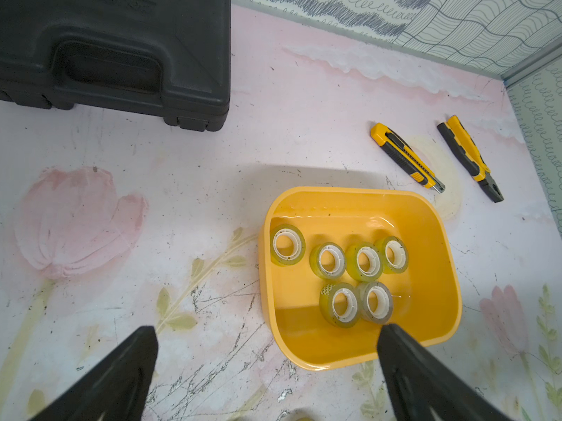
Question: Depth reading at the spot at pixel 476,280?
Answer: 15.9 inches

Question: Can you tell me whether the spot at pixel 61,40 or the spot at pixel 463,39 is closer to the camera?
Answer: The spot at pixel 61,40

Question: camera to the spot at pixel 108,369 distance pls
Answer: 2.7 inches

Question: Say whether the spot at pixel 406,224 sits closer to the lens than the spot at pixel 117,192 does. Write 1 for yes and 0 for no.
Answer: 0

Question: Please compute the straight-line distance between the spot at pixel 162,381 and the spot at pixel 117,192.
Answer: 7.2 inches

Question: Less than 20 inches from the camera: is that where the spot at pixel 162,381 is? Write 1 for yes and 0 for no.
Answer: 1

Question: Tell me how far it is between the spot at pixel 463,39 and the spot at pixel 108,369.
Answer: 29.8 inches

